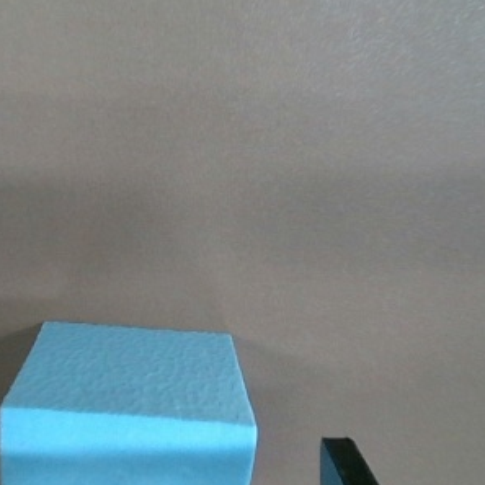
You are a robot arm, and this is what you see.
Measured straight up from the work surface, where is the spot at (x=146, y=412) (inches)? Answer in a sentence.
Relative to the work surface, the height of the spot at (x=146, y=412) is 2.4 inches.
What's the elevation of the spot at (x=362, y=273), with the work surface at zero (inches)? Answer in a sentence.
Measured up from the work surface, the spot at (x=362, y=273) is at 0.0 inches.
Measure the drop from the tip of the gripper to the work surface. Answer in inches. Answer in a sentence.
The fingertips are 1.5 inches off the work surface.
